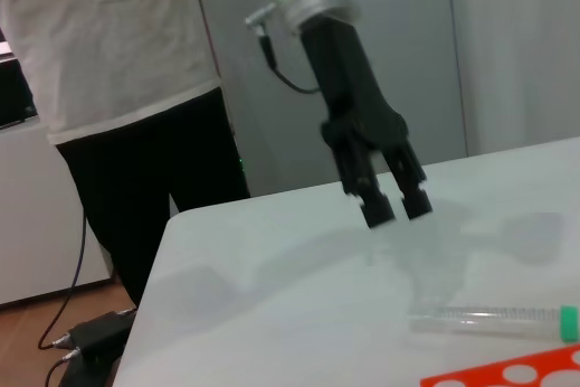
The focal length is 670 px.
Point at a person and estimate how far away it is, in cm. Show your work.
Pixel: (119, 49)
Opposite edges: (44, 123), (218, 78)
Size in pixels = √((218 - 44)² + (123 - 78)²) = 180 px
Physical size ≈ 34.3 cm
Distance from the camera = focal length · physical size / size in pixels = 670 · 34.3 / 180 = 127.7 cm
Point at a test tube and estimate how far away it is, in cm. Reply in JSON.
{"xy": [494, 320], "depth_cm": 50.0}
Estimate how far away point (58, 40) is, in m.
1.16
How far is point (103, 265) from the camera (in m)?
2.17
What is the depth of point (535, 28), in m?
1.30
